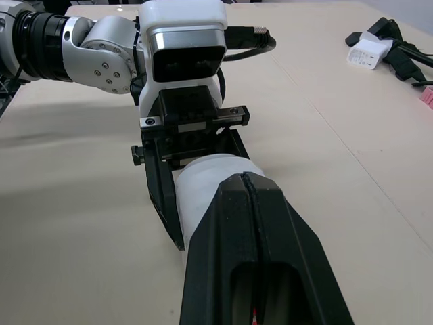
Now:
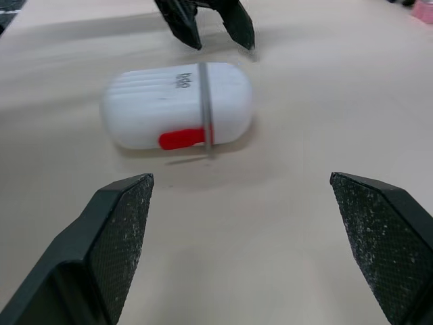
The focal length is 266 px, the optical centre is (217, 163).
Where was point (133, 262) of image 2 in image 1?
on the gripper
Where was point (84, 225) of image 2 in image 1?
on the gripper
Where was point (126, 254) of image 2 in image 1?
on the gripper
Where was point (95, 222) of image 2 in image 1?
on the gripper
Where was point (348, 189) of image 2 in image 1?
on the gripper
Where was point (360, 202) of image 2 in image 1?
on the gripper
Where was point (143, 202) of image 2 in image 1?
on the gripper
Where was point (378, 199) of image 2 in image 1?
on the gripper
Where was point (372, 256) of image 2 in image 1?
on the gripper
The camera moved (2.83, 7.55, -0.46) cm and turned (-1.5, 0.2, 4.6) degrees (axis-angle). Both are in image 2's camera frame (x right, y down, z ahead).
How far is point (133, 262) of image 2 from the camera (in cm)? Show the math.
Same point in image 1: it moves with the camera, so can't triangulate
Depth ≈ 8.0 cm
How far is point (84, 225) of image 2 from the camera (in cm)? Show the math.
Same point in image 1: it moves with the camera, so can't triangulate
Depth ≈ 6.3 cm
